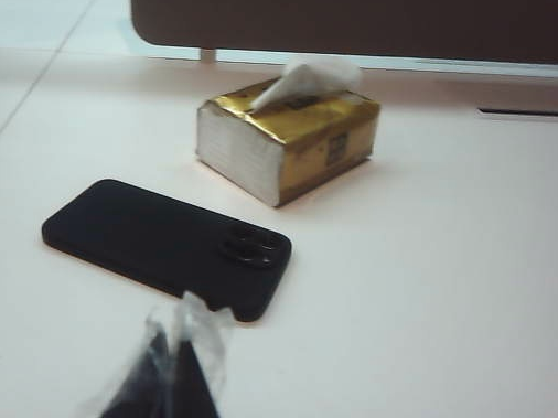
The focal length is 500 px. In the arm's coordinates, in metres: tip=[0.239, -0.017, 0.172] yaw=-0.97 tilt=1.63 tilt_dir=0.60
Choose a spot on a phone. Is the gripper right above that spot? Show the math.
Phone: at (163, 242)
Spot straight below the gripper: below the picture
Error right in the picture ≈ -0.025 m
Error up in the picture ≈ 0.210 m
Picture right, in the arm's axes = (cos(yaw), sin(yaw)) = (cos(-0.97), sin(-0.97)) = (0.565, -0.825)
Picture up, in the arm's axes = (-sin(yaw), cos(yaw)) = (0.825, 0.565)
Move = error right · picture right + error up · picture up = -0.025 · (0.565, -0.825) + 0.210 · (0.825, 0.565) = (0.159, 0.139) m
Target = tip + move = (0.239, -0.017) + (0.159, 0.139) = (0.398, 0.122) m
Distance to move = √(0.159² + 0.139²) = 0.211 m
Lined up (within 0.02 m)? 0.211 ≥ 0.02, so no
